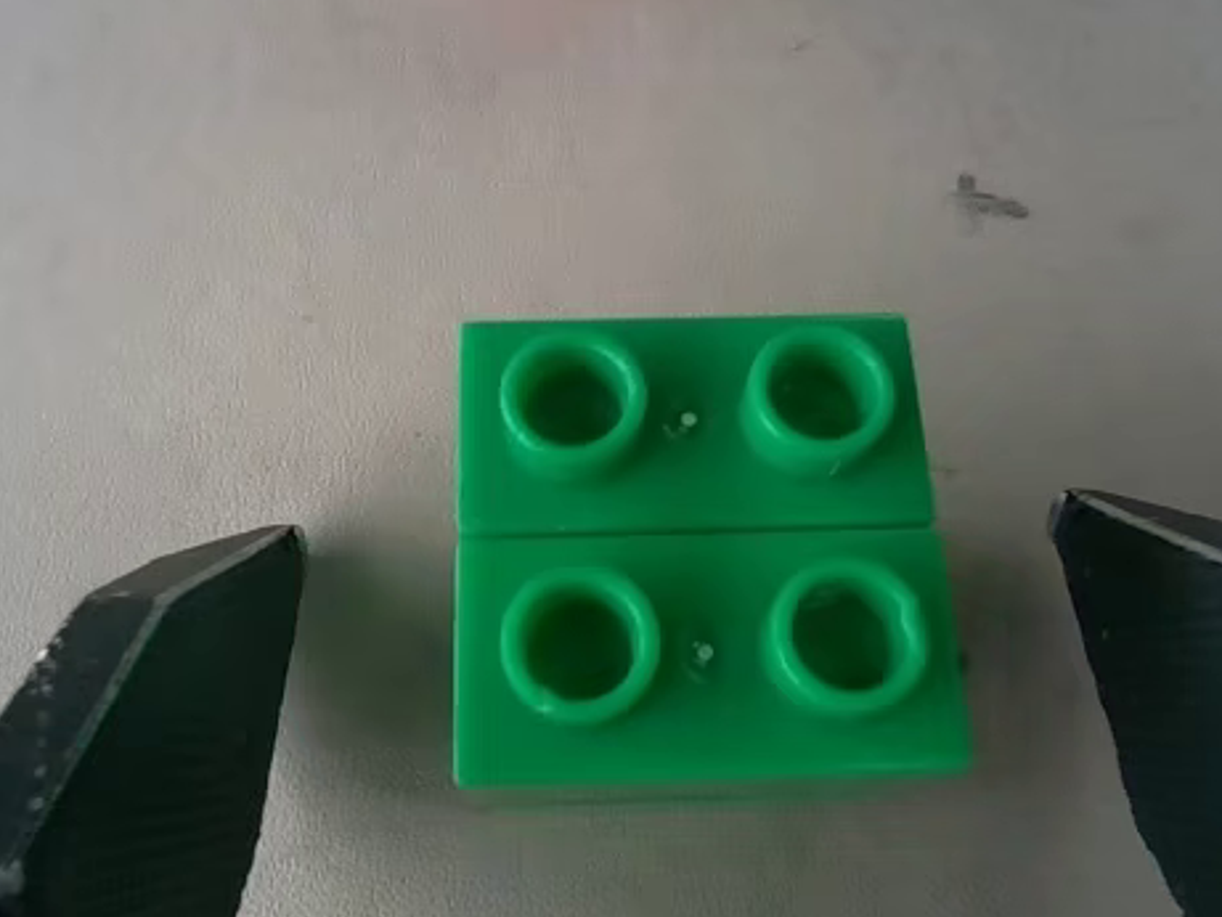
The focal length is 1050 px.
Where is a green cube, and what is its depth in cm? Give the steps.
Position in the image: (706, 597)
Opposite edges: (459, 557), (938, 550)
Span in pixels = sqrt((938 - 459)^2 + (557 - 550)^2) = 479 px
Physical span: about 3.6 cm
Depth = focal length * physical span / span in pixels = 1050 * 3.6 / 479 = 7.9 cm
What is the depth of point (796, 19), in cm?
12.4
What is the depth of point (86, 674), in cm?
6.7
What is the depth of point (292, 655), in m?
0.10
